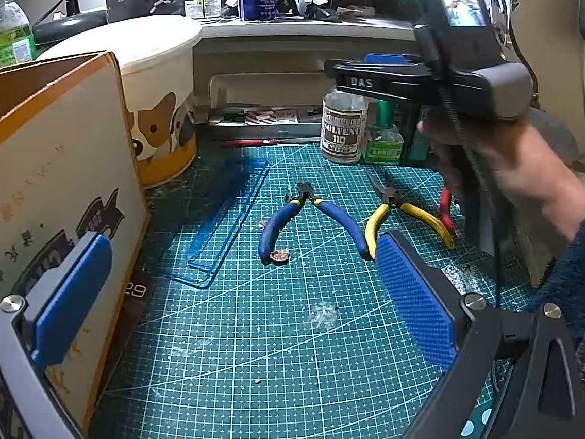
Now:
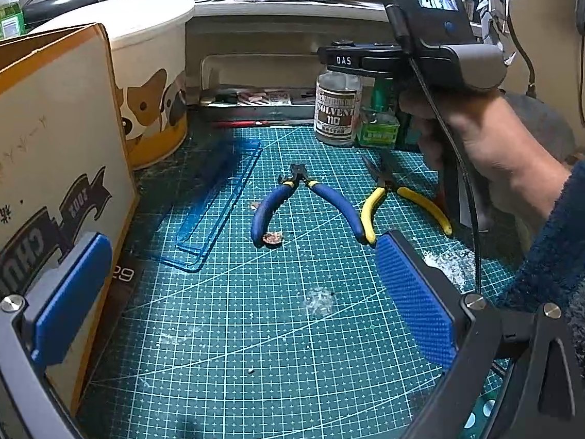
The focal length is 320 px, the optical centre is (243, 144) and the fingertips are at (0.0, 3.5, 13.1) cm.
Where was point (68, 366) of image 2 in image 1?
[80, 374]
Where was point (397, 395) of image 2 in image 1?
[397, 404]
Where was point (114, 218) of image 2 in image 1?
[127, 237]
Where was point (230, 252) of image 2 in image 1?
[238, 269]
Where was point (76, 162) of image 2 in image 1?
[91, 186]
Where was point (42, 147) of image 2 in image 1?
[59, 173]
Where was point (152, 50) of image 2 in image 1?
[161, 75]
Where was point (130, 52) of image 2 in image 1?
[140, 77]
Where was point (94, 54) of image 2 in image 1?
[105, 82]
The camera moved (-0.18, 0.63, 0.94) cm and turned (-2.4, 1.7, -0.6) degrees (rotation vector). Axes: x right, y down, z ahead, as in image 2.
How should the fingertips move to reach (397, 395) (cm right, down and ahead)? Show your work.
Match in image 1: (397, 404)
Lens distortion: too large to triangulate
Estimated depth ~ 11.7 cm
Right of the camera ~ 8.3 cm
Down from the camera ~ 13.5 cm
From the fingertips = (right, down, depth) - fingertips = (8.3, 13.5, 11.7) - (0.0, 3.5, 13.1) = (8.3, 10.0, -1.4) cm
Between the fingers? no
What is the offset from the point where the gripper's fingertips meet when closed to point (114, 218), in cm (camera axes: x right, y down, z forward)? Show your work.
Match in image 1: (127, 237)
Lens distortion: too large to triangulate
Estimated depth ~ 20.4 cm
Right of the camera ~ -9.0 cm
Down from the camera ~ 5.2 cm
From the fingertips = (right, down, depth) - fingertips = (-9.0, 5.2, 20.4) - (0.0, 3.5, 13.1) = (-9.0, 1.7, 7.3) cm
Between the fingers? no
